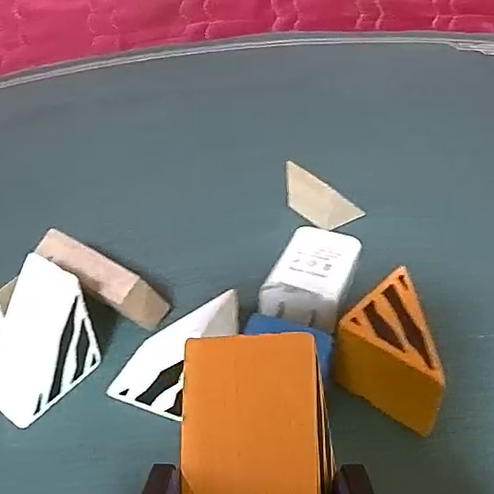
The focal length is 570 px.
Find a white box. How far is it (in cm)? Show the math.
Pixel: (312, 274)
Opposite edges: (274, 264), (345, 290)
Span in pixels = √((345 - 274)² + (290 - 264)²) = 76 px
True span ≈ 3.0 cm
Distance = focal length × true span / span in pixels = 570 × 3.0 / 76 = 22.5 cm
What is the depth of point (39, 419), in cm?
19.7
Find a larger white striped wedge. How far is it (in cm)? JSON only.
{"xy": [42, 343], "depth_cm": 19.2}
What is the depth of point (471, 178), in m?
0.317
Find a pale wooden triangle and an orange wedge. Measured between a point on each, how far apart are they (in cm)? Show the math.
Pale wooden triangle: at (317, 196), depth ≈ 26.8 cm
Orange wedge: at (393, 353), depth ≈ 17.7 cm
Difference in the image plane ≈ 7.4 cm
Depth difference = 26.8 - 17.7 = 9.1 cm
Straight-line distance = √(difference in the image plane² + depth difference²) = √(7.4² + 9.1²) = 11.7 cm
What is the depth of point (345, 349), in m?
0.191
